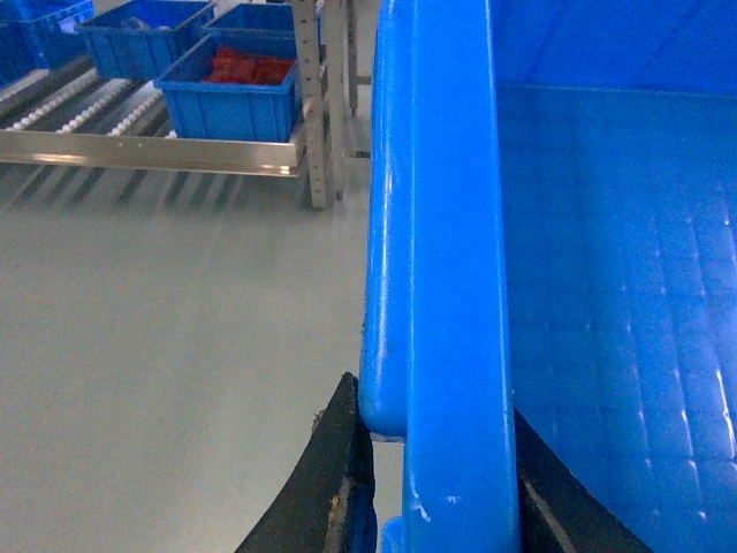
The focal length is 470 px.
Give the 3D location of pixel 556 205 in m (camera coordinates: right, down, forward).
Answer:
(0.096, -0.045, 0.253)

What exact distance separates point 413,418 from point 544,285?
19.1 centimetres

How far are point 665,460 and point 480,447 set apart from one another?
198 millimetres

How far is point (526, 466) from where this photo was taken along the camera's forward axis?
71 millimetres

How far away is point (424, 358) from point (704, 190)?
26.6 cm

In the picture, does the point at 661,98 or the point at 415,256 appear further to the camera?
the point at 661,98

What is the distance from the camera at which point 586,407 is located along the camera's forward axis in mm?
220

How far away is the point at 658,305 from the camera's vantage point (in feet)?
0.780

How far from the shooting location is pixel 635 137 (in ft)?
0.881

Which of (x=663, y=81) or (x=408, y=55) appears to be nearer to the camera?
(x=408, y=55)

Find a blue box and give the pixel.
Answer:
(230, 104)

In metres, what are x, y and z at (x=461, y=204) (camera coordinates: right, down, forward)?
(0.013, -0.013, 0.074)

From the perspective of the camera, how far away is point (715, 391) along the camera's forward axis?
226 mm

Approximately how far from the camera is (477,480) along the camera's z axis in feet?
0.216

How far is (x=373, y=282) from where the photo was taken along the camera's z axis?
78 mm

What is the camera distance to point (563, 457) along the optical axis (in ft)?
0.686

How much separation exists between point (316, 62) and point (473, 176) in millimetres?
1226

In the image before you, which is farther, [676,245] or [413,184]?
[676,245]
